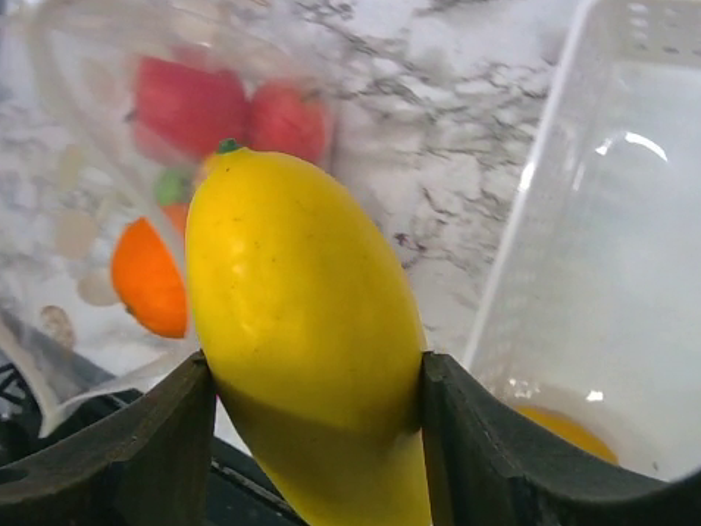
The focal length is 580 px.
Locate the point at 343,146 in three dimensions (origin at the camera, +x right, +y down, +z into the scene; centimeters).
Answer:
(-0.5, -8.5, 42.5)

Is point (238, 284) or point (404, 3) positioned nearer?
point (238, 284)

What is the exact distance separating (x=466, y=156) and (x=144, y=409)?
31.6 centimetres

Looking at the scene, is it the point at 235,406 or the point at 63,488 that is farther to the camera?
the point at 235,406

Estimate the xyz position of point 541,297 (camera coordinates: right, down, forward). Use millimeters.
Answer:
(118, 21, 354)

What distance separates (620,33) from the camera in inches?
11.71

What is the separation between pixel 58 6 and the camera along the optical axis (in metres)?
0.210

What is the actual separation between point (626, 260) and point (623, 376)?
0.222 feet

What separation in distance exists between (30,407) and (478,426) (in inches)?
24.42

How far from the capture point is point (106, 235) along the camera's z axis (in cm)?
55.2

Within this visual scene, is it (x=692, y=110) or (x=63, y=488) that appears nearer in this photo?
(x=63, y=488)

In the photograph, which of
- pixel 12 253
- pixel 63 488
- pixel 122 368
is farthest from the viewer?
pixel 12 253

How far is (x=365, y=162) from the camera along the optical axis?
0.417 meters

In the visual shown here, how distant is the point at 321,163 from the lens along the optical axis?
1.323 feet

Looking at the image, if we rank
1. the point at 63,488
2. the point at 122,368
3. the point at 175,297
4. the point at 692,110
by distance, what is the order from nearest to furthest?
the point at 63,488 → the point at 175,297 → the point at 692,110 → the point at 122,368

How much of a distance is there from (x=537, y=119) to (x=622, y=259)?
0.100 meters

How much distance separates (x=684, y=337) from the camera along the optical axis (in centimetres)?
31.6

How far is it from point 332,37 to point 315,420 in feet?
1.199

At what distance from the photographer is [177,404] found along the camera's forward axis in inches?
4.11

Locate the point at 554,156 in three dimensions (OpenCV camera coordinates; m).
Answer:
(0.105, -0.054, 0.297)

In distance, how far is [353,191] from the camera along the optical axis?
0.422 metres

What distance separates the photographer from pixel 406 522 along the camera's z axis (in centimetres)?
14.8

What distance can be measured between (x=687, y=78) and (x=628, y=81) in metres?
0.030
